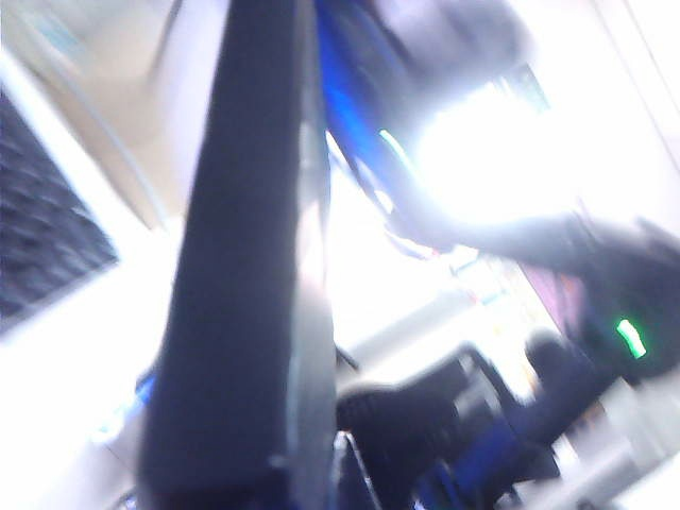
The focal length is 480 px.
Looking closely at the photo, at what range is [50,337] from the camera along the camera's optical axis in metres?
0.335

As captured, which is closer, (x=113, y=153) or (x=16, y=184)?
(x=16, y=184)

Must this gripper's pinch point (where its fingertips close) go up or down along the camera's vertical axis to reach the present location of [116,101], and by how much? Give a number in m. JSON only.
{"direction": "up", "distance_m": 0.204}

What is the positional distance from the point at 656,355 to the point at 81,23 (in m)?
0.626

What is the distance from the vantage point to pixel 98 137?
528mm

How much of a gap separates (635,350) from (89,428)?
40.5 cm

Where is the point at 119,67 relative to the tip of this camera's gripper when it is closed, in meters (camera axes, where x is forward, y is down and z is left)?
(0.416, -0.237, 0.232)

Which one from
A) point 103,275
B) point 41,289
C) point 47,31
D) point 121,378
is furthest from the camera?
point 47,31

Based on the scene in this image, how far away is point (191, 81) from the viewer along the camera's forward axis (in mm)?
515

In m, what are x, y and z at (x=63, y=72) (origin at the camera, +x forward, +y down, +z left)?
(0.512, -0.194, 0.303)

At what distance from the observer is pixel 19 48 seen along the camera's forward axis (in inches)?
19.82

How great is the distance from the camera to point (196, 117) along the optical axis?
52.5cm

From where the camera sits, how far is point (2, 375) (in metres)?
0.285

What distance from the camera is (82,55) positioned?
51.0cm

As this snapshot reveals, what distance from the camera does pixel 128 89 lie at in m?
0.516

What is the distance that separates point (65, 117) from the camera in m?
0.522

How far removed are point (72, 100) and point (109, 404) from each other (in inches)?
13.54

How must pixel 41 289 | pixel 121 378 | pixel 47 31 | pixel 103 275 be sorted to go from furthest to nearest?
pixel 47 31 > pixel 121 378 > pixel 103 275 > pixel 41 289

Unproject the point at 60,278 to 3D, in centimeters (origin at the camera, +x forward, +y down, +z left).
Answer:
(26.1, 1.2, 15.6)

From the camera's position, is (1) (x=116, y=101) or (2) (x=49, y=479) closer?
(2) (x=49, y=479)

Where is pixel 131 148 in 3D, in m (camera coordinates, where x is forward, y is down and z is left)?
(0.532, -0.119, 0.239)

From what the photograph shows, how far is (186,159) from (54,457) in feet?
1.108

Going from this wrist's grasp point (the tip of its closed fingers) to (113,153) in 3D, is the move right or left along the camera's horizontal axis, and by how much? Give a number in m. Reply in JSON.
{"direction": "left", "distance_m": 0.250}

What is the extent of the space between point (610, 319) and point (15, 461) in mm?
404

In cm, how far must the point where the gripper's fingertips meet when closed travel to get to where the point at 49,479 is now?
25.6

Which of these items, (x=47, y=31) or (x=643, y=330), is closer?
(x=643, y=330)

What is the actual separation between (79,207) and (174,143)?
24.1 cm
